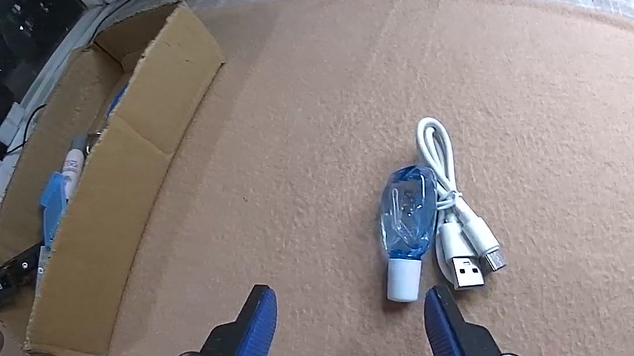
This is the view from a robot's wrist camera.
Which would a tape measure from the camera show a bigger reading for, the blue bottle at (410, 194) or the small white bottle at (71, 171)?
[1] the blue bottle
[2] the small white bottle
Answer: [2]
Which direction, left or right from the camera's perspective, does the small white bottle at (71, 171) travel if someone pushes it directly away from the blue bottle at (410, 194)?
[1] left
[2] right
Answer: [1]
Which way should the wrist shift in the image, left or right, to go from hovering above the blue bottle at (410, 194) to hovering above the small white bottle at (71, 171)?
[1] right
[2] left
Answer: [2]
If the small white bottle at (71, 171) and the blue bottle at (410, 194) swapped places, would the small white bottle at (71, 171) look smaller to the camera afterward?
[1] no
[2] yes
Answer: [1]
